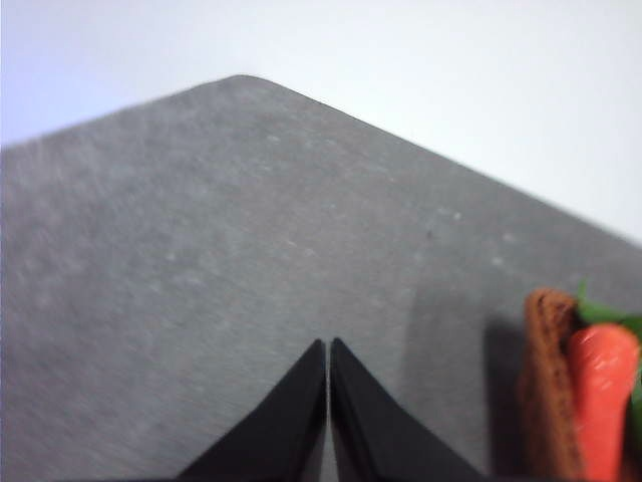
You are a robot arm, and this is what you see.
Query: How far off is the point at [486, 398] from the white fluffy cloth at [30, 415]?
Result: I don't see any white fluffy cloth in this image.
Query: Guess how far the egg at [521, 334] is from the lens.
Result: I'd need a view that shows the egg, and this one doesn't.
Query: Distance from the point at [340, 370] to the point at [106, 340]?
Result: 7.6 in or so.
Query: Pick the nearer of the point at [366, 201] and the dark table at [202, 261].
Result: Pretty sure it's the dark table at [202, 261].
Query: What's the as-the-crow-flies distance from the point at [167, 72] to the point at [153, 123]?
Result: Around 10.7 in, point to point.
